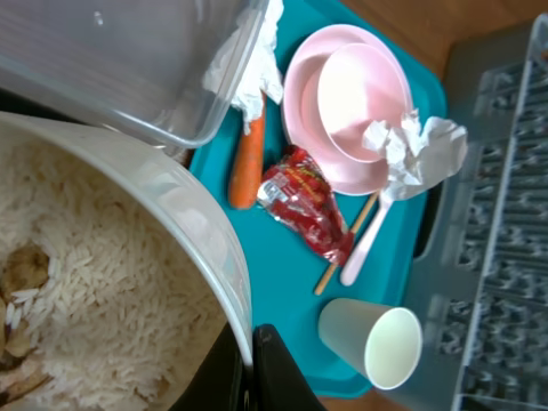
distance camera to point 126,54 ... 309 millimeters
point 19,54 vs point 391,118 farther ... point 391,118
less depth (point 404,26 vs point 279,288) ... point 279,288
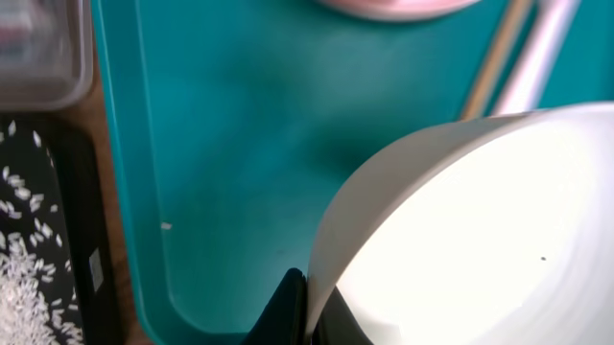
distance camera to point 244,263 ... 200 millimeters
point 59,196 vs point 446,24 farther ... point 446,24
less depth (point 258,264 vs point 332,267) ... point 332,267
